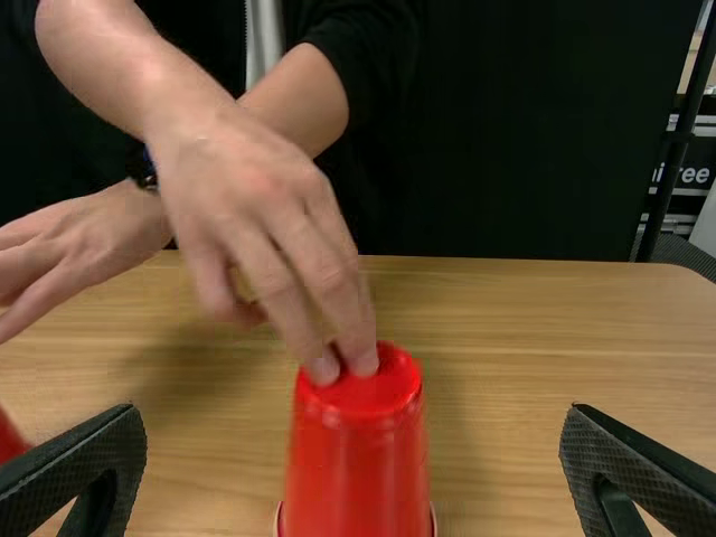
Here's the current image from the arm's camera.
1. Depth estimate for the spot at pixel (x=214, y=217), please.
In camera coordinates, the spot at pixel (x=214, y=217) has a depth of 21.6cm.
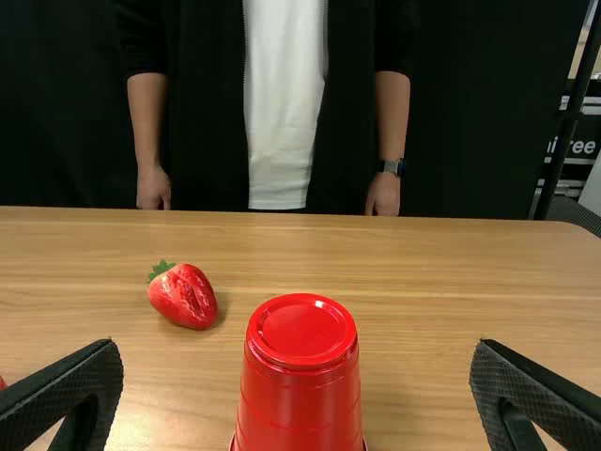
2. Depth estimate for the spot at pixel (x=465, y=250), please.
In camera coordinates, the spot at pixel (x=465, y=250) has a depth of 52.6cm.
